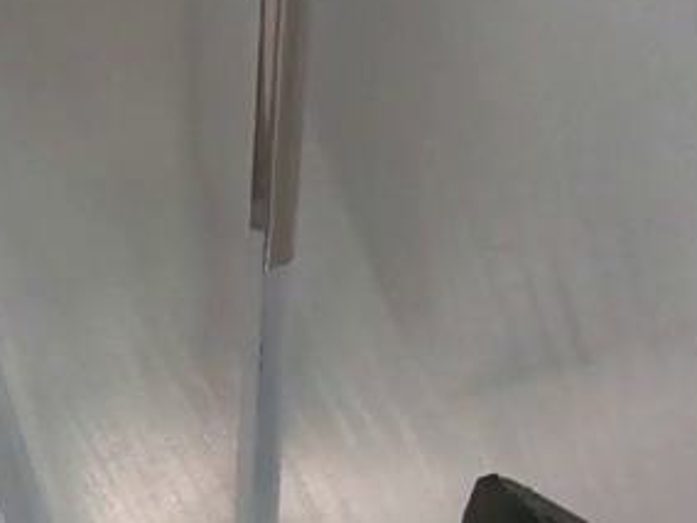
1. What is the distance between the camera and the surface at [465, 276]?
167 mm
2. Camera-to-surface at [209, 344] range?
164 mm
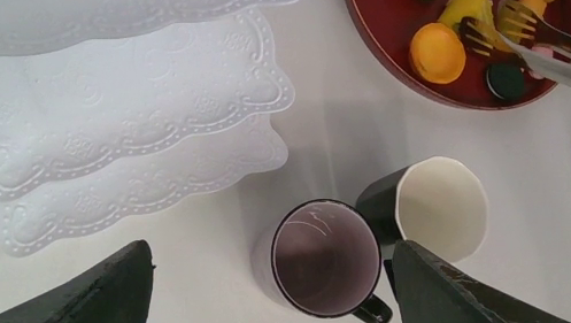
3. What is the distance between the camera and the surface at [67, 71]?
295 mm
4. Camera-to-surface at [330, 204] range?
382 mm
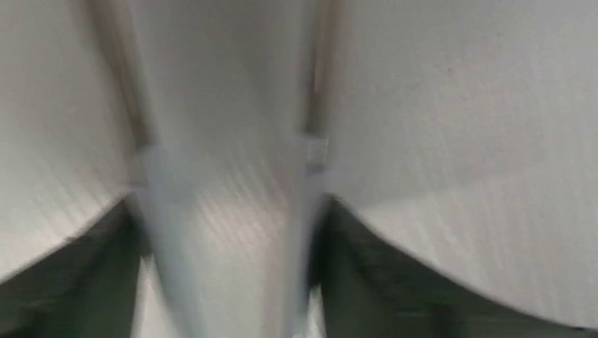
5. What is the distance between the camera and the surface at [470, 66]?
138 mm
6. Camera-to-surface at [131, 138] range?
139 mm
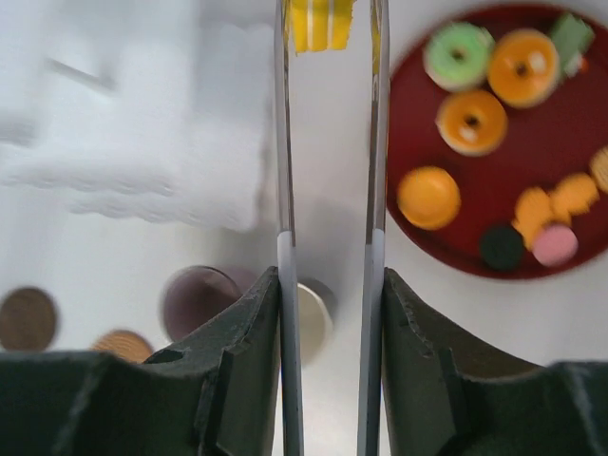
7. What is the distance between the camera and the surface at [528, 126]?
431 mm
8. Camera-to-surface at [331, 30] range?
206 mm
